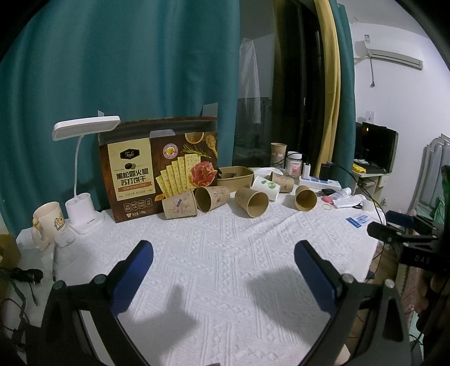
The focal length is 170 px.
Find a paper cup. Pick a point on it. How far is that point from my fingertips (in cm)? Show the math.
Where the fingertips would meet: pixel (222, 237), depth: about 13.1 cm
Paper cup: pixel (255, 202), depth: about 48.2 cm
Forward = object depth - fingertip depth = 48.2 - 13.1 = 35.1 cm
Right of the fingertips: about 9.2 cm
Down from the fingertips: about -0.6 cm
Distance = sqrt(forward^2 + right^2 + down^2) = sqrt(35.1^2 + 9.2^2 + (-0.6)^2) = 36.3 cm
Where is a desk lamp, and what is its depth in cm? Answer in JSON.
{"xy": [83, 218], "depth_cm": 36.2}
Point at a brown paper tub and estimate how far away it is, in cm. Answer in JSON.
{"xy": [247, 178], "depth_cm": 59.6}
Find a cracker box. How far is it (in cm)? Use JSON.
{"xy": [146, 168], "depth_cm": 40.8}
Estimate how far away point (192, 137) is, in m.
0.447
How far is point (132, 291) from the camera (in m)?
0.075
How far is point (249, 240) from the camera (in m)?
0.378
